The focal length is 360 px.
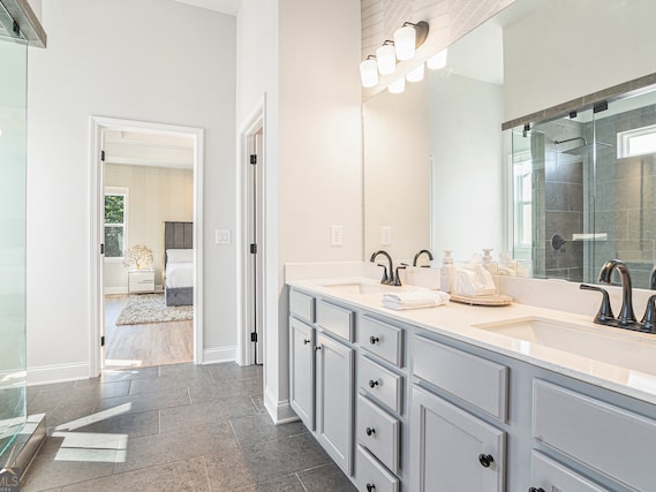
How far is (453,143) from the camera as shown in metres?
1.95

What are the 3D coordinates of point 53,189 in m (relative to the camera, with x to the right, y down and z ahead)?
(-2.31, -0.48, 2.93)

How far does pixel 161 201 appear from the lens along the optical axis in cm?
815

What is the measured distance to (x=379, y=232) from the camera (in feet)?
8.00

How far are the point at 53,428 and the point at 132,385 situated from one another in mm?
685

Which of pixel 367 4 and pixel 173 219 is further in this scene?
pixel 173 219

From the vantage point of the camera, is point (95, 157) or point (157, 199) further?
point (157, 199)

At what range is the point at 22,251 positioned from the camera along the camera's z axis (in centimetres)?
205

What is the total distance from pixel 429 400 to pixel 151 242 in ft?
26.8

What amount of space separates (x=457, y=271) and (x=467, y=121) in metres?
0.78

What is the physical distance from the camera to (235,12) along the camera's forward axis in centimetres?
348

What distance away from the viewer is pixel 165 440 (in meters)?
2.08

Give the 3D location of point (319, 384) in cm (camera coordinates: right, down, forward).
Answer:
(-4, 73, 189)

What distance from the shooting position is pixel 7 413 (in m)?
1.88

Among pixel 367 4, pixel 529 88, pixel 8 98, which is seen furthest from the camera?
pixel 367 4

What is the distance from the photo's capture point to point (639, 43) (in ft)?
3.86

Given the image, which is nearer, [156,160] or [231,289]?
[231,289]

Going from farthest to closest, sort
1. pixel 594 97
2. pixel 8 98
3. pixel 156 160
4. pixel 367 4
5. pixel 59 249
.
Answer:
pixel 156 160, pixel 59 249, pixel 367 4, pixel 8 98, pixel 594 97

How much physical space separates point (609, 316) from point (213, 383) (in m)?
2.71

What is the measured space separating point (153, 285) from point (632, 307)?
8155 millimetres

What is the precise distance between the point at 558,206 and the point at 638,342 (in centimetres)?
57

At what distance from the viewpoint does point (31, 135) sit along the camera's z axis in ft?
9.36

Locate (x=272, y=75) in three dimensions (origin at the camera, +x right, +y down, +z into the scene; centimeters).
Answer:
(-37, -115, 239)
